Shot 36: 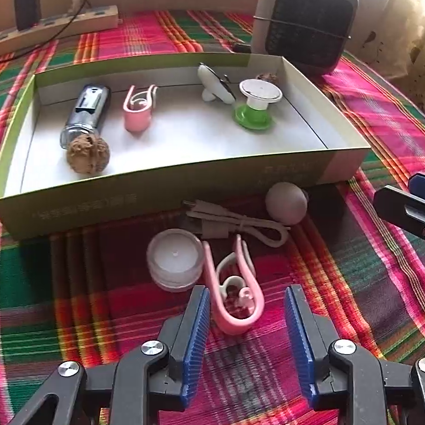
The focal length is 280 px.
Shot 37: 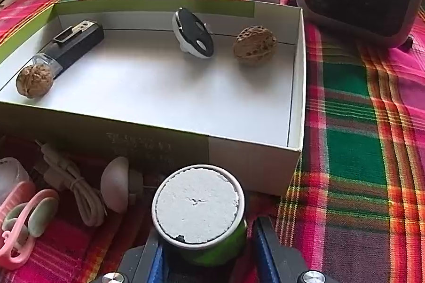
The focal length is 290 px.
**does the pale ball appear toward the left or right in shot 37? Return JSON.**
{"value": "left"}

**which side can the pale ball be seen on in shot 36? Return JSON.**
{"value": "right"}

